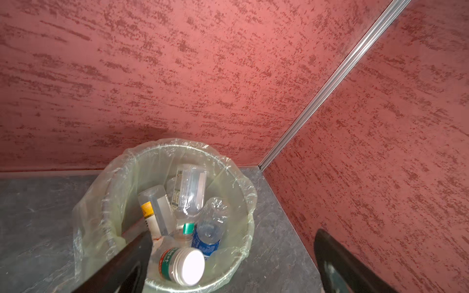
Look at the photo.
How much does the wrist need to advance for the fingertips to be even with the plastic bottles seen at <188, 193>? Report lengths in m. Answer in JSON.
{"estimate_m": 0.216}
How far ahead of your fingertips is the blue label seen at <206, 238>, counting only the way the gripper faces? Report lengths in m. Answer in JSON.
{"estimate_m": 0.175}
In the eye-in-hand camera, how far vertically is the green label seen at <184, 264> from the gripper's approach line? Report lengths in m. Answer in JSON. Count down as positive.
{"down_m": 0.136}
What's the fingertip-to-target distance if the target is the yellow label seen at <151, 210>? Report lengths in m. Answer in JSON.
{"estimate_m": 0.325}
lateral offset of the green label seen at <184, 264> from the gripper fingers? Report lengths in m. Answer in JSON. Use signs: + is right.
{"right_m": -0.061}
